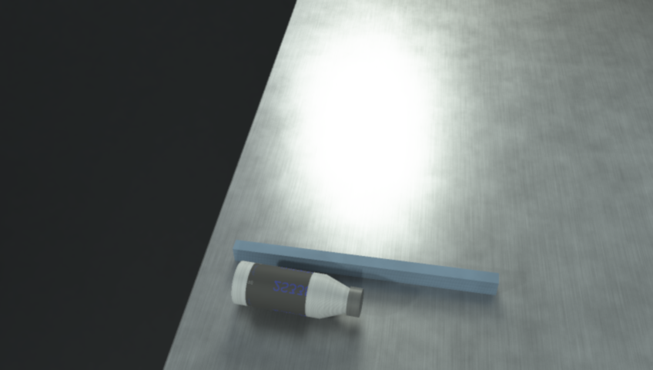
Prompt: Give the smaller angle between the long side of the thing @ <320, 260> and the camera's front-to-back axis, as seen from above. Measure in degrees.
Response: 78°

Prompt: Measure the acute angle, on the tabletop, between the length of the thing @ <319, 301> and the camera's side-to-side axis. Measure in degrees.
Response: 13°

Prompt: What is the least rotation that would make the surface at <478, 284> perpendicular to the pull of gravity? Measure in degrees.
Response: 89°

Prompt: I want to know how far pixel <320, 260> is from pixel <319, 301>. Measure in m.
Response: 0.070 metres

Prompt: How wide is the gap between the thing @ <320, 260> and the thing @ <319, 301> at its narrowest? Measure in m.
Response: 0.023 metres

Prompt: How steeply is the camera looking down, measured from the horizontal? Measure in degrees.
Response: 44°

